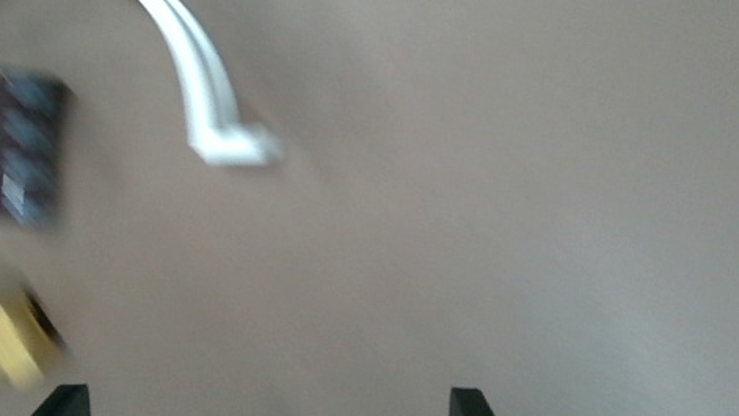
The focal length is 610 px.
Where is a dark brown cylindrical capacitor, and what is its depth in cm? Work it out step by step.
Location: (25, 104)
Opposite edges: (10, 218), (27, 72)
Span in pixels = √((27 - 10)² + (218 - 72)²) = 147 px
Real span ≈ 6.1 cm
Depth = focal length × real span / span in pixels = 610 × 6.1 / 147 = 25.3 cm
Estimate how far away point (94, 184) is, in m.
0.269
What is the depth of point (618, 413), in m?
0.255
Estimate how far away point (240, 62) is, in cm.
25.1
